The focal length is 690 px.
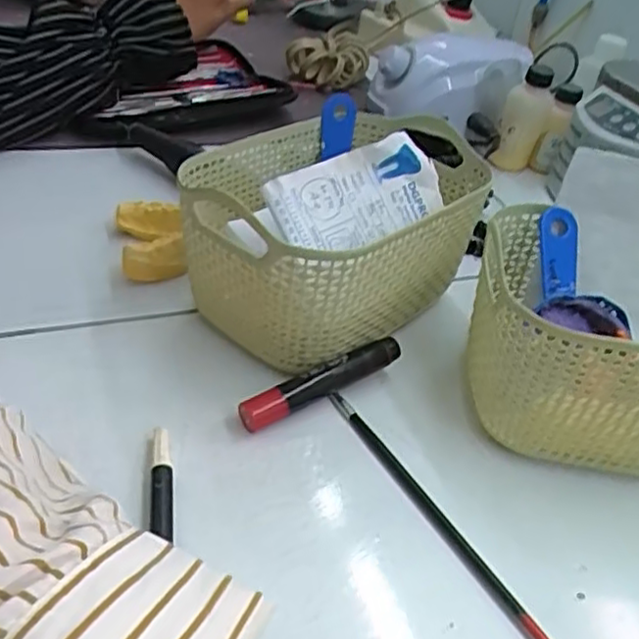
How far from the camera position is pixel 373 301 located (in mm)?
343

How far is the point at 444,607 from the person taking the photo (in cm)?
26.4

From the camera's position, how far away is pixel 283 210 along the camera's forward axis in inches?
13.14

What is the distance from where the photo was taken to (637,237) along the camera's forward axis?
351 millimetres

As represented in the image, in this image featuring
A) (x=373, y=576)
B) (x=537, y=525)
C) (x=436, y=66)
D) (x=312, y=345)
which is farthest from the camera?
(x=436, y=66)

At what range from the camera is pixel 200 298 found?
0.37 m

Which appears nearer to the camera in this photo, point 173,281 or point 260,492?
point 260,492

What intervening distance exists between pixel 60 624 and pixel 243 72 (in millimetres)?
573

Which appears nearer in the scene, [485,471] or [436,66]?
[485,471]

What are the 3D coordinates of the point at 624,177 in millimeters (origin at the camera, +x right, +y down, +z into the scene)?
(153, -71, 344)

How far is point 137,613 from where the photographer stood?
190 mm

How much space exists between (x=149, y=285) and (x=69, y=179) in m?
0.18

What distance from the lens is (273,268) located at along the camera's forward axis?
0.31 m

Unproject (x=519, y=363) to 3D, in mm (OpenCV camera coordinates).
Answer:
(87, 19, 297)

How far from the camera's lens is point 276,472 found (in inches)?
12.16

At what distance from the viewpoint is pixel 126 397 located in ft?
1.10

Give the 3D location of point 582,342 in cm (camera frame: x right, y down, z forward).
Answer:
(10.5, 0.9, 27.4)

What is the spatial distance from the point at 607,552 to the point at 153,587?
0.637ft

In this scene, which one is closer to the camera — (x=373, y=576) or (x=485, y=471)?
(x=373, y=576)

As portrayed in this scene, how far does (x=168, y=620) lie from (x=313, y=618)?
7.8cm

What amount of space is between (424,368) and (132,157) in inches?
11.84

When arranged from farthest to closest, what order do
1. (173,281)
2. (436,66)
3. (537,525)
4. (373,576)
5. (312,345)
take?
(436,66) → (173,281) → (312,345) → (537,525) → (373,576)

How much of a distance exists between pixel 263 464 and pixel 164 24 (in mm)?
438
